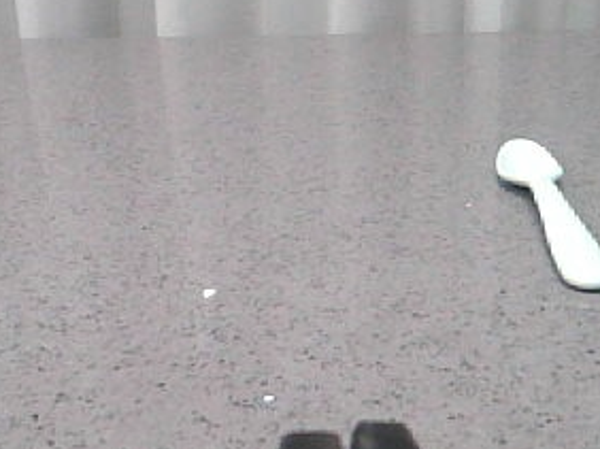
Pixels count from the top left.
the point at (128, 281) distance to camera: 44.7 centimetres.
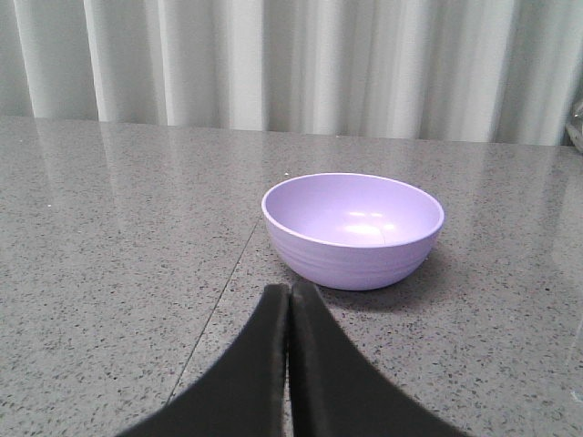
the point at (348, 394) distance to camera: 7.0 centimetres.
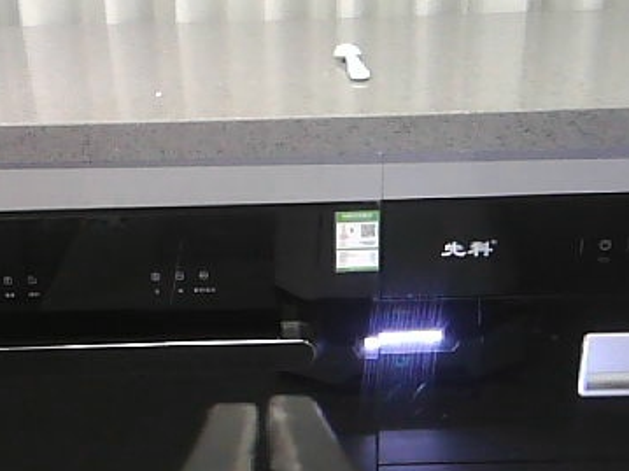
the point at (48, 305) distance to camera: 87.9 centimetres.
